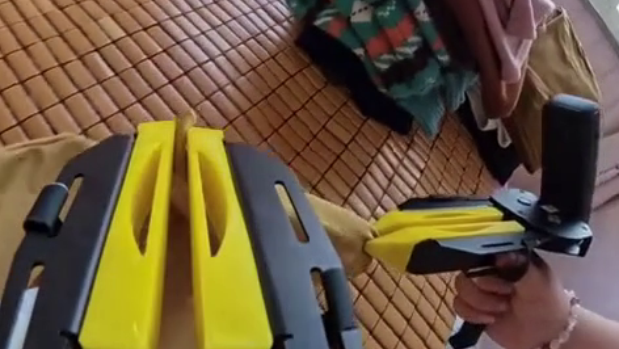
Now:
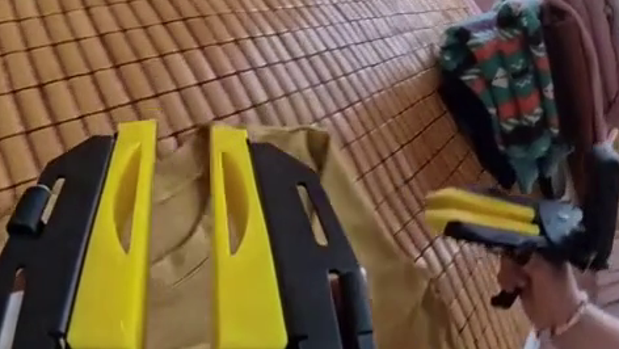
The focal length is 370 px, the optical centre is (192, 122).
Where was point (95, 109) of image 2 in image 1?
out of view
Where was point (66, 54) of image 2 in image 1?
out of view
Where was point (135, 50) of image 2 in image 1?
out of view
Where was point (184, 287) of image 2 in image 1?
out of view
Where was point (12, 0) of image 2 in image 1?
out of view
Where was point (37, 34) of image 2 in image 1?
out of view
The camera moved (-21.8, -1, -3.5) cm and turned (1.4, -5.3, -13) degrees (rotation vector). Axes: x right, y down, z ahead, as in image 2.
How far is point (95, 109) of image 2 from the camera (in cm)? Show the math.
Match in image 1: out of view, so can't triangulate
Estimated depth ≈ 34.8 cm
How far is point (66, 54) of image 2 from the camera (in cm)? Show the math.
Match in image 1: out of view, so can't triangulate
Estimated depth ≈ 36.5 cm
